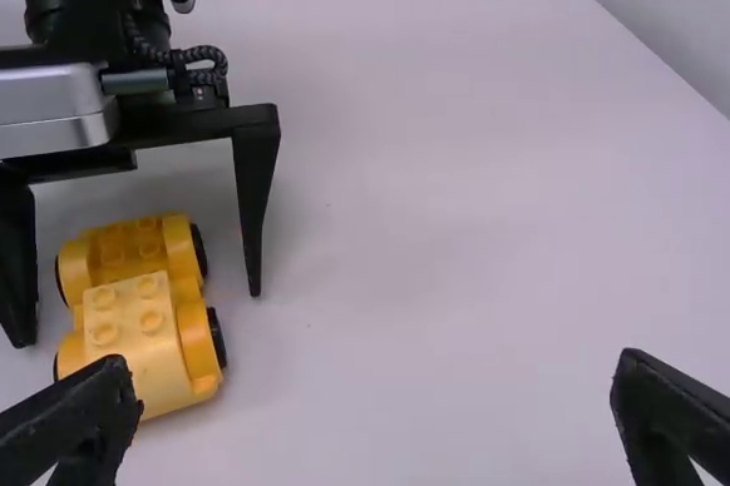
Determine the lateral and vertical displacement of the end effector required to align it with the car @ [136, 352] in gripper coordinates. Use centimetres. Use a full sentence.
The gripper should go 9 cm to the left and 6 cm down.
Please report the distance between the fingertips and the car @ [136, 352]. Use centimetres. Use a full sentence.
The gap from the gripper tips to the car @ [136, 352] is around 12 cm.
